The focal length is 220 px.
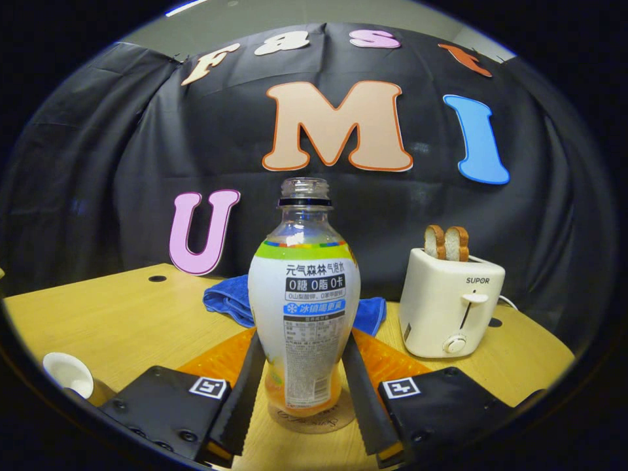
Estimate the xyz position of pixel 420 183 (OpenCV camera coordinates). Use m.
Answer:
(0.297, -0.164, 0.507)

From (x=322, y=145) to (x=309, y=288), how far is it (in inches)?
21.42

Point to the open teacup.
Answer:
[69,373]

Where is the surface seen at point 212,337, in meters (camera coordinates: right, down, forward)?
(-0.174, 0.199, 0.286)

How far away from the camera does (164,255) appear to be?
692 millimetres

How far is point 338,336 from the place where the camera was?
9.9 cm

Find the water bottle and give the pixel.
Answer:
(303, 314)

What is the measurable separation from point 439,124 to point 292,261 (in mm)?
672

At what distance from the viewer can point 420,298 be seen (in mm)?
275

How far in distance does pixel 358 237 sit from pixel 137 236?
0.864m

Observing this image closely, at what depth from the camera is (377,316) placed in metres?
0.383

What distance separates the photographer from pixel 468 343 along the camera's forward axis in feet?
0.684

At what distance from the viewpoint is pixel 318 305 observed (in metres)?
0.088

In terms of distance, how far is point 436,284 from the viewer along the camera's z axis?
9.55 inches

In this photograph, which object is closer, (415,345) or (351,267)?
(351,267)

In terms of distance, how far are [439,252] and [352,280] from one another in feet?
0.872

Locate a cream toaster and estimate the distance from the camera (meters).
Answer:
[450,307], 0.225 meters

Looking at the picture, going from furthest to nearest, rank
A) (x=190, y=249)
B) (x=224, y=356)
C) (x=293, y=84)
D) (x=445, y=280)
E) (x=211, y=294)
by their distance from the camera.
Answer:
1. (x=190, y=249)
2. (x=293, y=84)
3. (x=211, y=294)
4. (x=445, y=280)
5. (x=224, y=356)

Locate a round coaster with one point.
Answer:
(338, 419)

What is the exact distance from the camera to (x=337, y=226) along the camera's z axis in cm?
57.1

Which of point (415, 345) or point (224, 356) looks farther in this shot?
point (415, 345)
